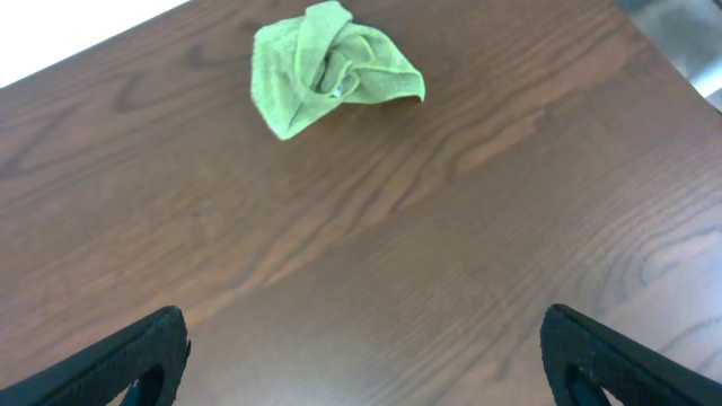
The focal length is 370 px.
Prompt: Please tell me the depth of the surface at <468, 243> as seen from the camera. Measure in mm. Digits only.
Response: 357

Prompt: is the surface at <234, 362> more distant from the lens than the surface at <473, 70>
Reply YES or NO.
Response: NO

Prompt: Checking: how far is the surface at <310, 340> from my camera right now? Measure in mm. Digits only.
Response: 338

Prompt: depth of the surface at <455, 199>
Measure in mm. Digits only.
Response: 369

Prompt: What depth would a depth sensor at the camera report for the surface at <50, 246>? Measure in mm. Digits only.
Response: 369

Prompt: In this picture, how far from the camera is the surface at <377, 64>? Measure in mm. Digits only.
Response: 374

